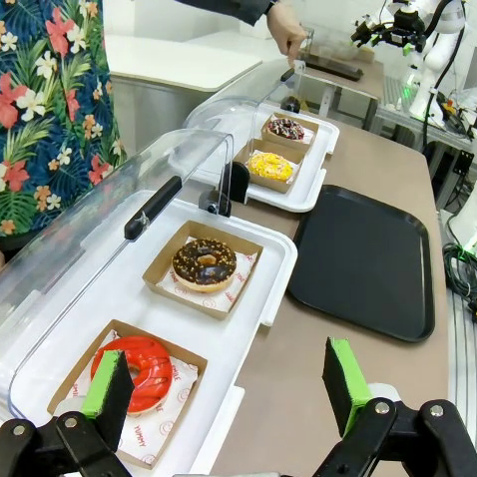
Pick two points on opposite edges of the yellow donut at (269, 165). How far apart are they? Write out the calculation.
True size ≈ 9.1 cm
Edge pixels: (250, 160), (292, 171)
Size in pixels = √((292 − 250)² + (171 − 160)²) = 43 px
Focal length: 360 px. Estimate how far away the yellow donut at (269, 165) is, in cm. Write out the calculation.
Depth = focal length × true size / size in pixels = 360 × 9.1 / 43 = 76.2 cm
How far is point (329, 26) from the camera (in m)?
2.240
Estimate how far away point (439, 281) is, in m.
0.567
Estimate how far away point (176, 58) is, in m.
1.447
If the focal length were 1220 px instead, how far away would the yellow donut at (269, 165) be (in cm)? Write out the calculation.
Depth = focal length × true size / size in pixels = 1220 × 9.1 / 43 = 258.2 cm
